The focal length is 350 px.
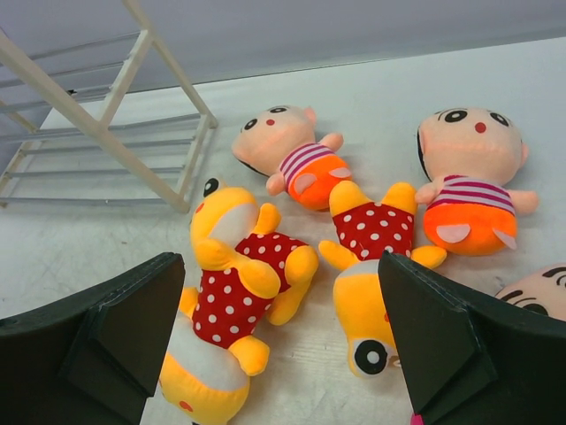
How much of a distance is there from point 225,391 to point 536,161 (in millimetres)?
438

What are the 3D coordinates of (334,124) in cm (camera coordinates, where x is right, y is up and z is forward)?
(8.4, 13.5, 54.2)

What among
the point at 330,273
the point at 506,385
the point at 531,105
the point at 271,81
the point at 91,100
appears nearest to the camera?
the point at 506,385

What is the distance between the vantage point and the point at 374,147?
499mm

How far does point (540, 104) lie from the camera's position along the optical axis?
0.45 metres

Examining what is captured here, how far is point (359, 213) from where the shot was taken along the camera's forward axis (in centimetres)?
38.2

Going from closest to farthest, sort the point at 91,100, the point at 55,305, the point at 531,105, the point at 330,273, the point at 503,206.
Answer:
the point at 55,305 → the point at 503,206 → the point at 330,273 → the point at 531,105 → the point at 91,100

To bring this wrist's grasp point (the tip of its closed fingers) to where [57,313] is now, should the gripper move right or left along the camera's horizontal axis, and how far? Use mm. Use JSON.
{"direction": "left", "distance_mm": 50}

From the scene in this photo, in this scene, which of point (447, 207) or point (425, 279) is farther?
point (447, 207)

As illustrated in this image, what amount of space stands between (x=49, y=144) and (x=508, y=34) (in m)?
0.91

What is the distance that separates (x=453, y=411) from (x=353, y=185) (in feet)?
1.04

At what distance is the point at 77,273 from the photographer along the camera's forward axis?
55.3 centimetres

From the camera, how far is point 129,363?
103 mm

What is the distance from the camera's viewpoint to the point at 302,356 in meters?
0.39

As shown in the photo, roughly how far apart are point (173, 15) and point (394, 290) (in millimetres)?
656

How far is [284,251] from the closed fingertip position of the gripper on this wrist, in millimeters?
241

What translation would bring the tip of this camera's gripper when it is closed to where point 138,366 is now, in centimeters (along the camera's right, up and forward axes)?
(-4.2, -3.0, -4.0)

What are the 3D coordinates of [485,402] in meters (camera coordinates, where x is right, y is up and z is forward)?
(0.043, -0.041, 0.073)

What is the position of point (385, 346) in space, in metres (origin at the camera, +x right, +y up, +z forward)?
(0.092, -0.119, 0.305)

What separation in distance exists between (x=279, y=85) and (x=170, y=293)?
55.4 centimetres

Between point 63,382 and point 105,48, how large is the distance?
563 millimetres

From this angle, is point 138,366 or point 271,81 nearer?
point 138,366

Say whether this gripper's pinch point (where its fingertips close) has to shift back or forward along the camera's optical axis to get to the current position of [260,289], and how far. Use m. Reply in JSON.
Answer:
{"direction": "forward", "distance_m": 0.185}

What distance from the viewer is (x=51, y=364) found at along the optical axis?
0.226 feet

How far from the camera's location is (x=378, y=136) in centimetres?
50.6

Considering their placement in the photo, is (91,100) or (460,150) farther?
(91,100)

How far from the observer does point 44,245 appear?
23.99 inches
